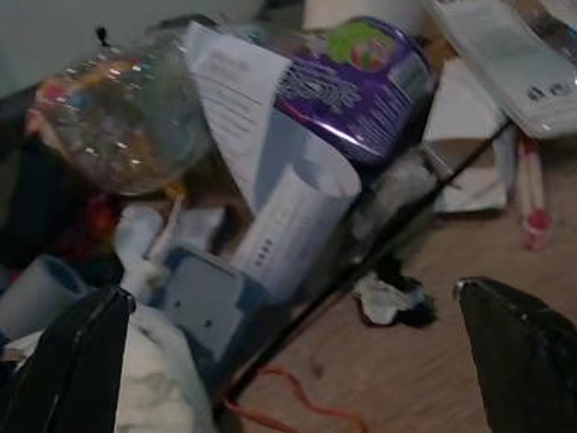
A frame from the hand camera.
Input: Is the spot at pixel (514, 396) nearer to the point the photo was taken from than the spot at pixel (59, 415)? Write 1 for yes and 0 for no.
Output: 0
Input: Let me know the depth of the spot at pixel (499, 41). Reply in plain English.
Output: The depth of the spot at pixel (499, 41) is 302 mm.
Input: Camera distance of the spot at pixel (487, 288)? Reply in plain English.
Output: In camera coordinates, the spot at pixel (487, 288) has a depth of 100 mm.
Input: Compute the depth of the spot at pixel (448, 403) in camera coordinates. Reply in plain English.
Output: Seen from the camera, the spot at pixel (448, 403) lies at a depth of 194 mm.
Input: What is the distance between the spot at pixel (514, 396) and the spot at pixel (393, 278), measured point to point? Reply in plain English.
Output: distance from the spot at pixel (514, 396) to the spot at pixel (393, 278) is roughly 137 mm
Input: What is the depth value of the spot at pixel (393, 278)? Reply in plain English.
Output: The distance from the camera to the spot at pixel (393, 278) is 227 mm.
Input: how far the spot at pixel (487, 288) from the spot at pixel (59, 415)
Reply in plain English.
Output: The estimated distance from the spot at pixel (59, 415) to the spot at pixel (487, 288) is 66 mm.
